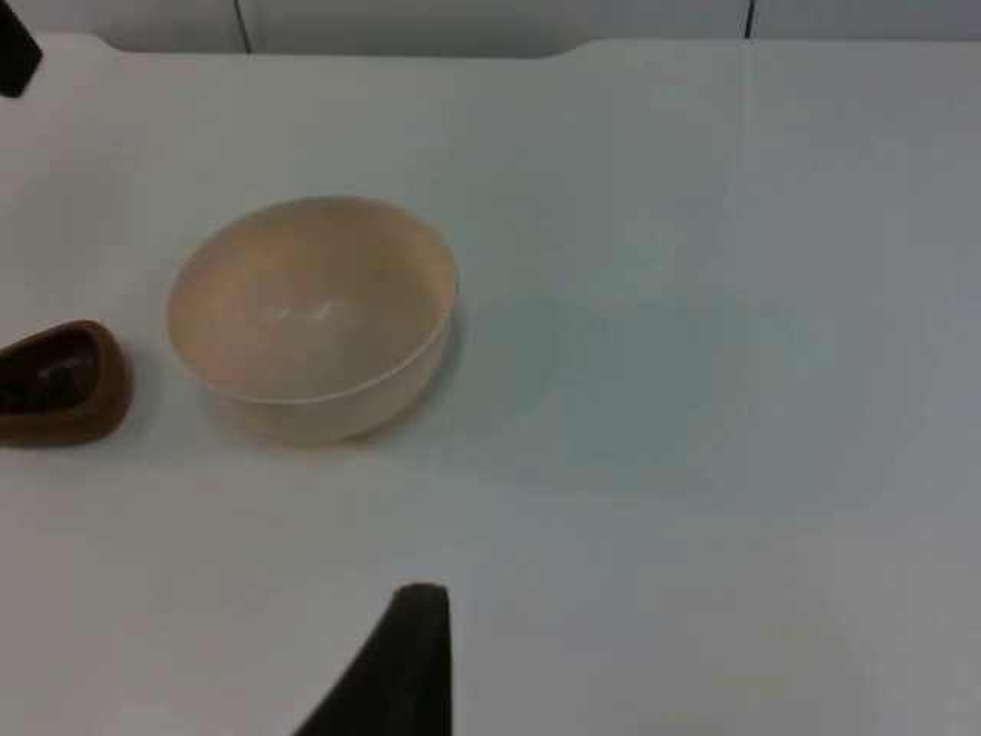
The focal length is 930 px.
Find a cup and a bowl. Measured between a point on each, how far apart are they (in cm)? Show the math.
Cup: at (60, 384), depth ≈ 51.4 cm
Bowl: at (314, 315), depth ≈ 54.3 cm
Gap in the image plane ≈ 13.9 cm
Depth gap = 54.3 − 51.4 = 2.9 cm
Straight-line distance = √(gap in the image plane² + depth gap²) = √(13.9² + 2.9²) = 14.2 cm
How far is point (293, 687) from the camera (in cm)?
40.3
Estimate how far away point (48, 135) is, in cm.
68.7
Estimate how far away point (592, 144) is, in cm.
64.1
